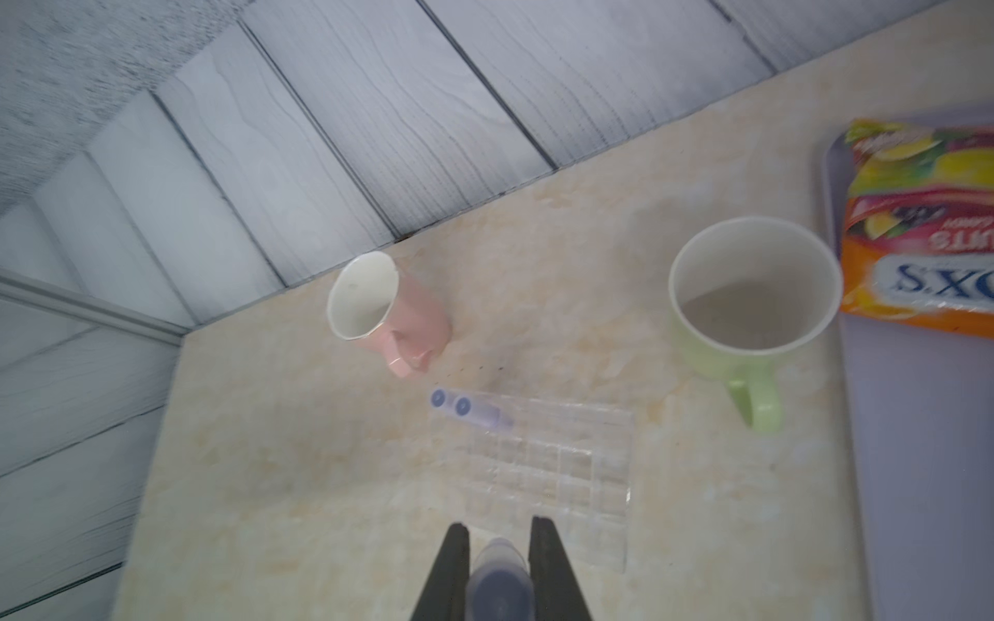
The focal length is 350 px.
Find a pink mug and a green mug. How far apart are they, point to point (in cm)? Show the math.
Pink mug: at (415, 333), depth ~ 33.4 cm
Green mug: at (754, 275), depth ~ 24.7 cm
Gap in the image plane ~ 26.2 cm
Depth gap = 33.4 - 24.7 = 8.7 cm
Straight-line distance = sqrt(gap in the image plane**2 + depth gap**2) = sqrt(26.2**2 + 8.7**2) = 27.6 cm
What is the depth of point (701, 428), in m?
0.274
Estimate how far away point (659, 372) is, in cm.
29.8
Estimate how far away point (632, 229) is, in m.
0.349
